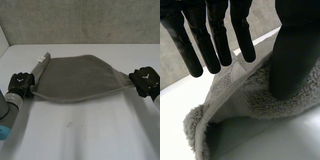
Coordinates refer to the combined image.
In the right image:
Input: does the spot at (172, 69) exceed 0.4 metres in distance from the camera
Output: yep
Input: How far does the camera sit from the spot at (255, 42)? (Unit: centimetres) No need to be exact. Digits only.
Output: 60
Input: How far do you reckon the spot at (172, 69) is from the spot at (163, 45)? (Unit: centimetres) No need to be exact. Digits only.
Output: 11
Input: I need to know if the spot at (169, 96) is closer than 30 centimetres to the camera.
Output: nope
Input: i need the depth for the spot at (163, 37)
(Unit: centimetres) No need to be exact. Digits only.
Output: 55
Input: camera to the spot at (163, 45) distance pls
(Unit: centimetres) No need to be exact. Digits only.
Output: 56
